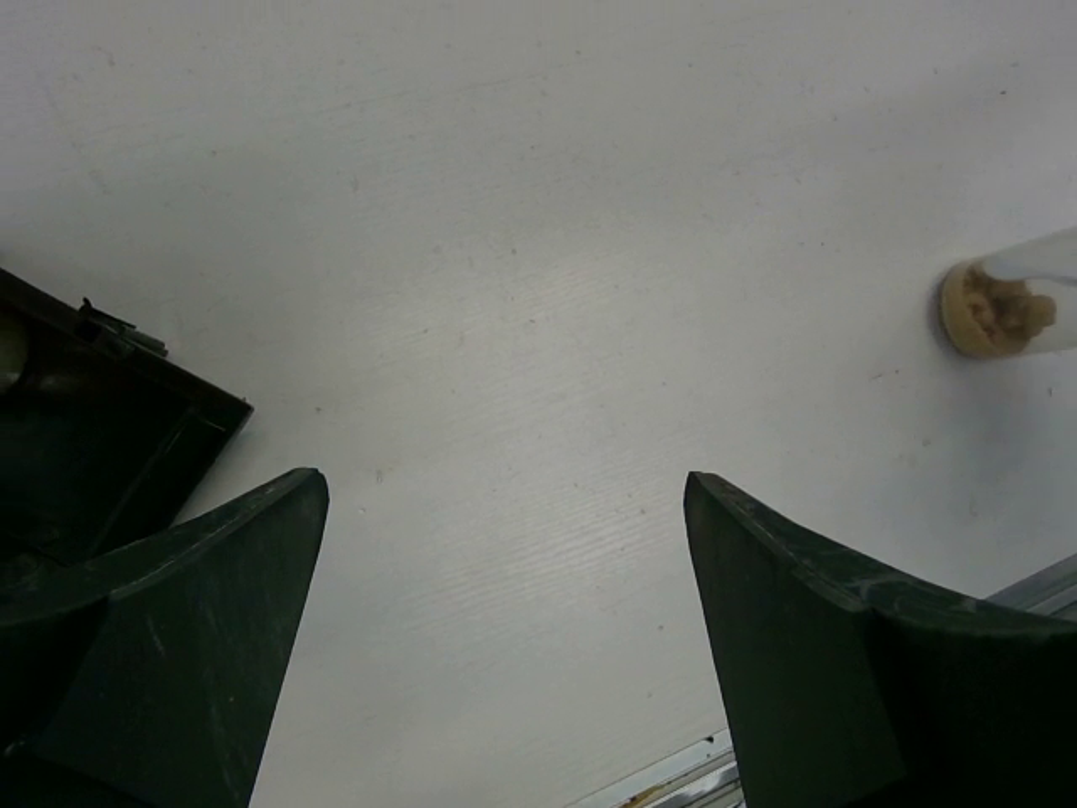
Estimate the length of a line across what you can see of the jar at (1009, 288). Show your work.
Actual size ≈ 6.4 cm
Endpoints: (1005, 250), (1018, 353)
Size in pixels = √((1018 − 1005)² + (353 − 250)²) = 104 px
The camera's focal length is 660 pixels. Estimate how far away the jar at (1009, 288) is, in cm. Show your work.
Depth = focal length × actual size ÷ size in pixels = 660 × 6.4 ÷ 104 = 40.6 cm
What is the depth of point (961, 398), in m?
0.41
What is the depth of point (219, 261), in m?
0.33
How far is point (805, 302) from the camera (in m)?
0.39
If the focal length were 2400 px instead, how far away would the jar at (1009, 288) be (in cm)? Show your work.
Depth = focal length × actual size ÷ size in pixels = 2400 × 6.4 ÷ 104 = 147.7 cm
